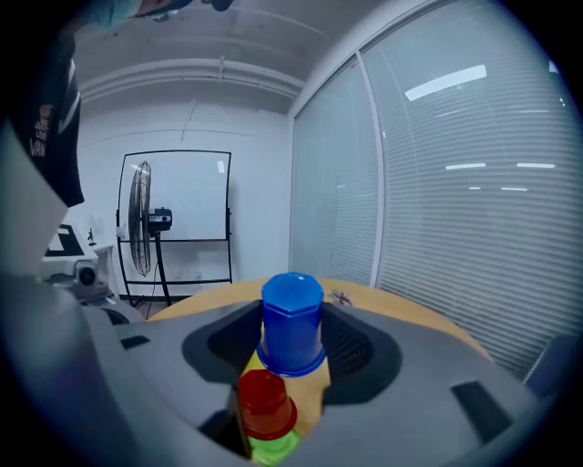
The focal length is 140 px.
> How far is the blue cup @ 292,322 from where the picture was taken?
9.3 cm
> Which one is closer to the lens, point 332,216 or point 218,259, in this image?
Point 332,216
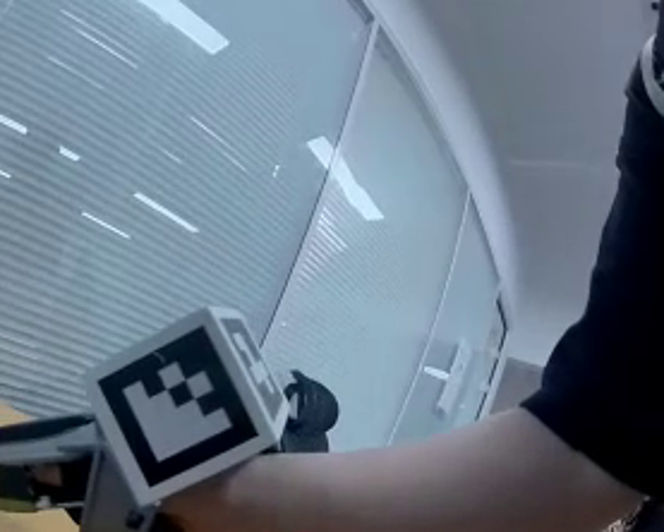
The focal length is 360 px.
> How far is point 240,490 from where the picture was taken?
14.9 cm
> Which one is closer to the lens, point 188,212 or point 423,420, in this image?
Point 188,212
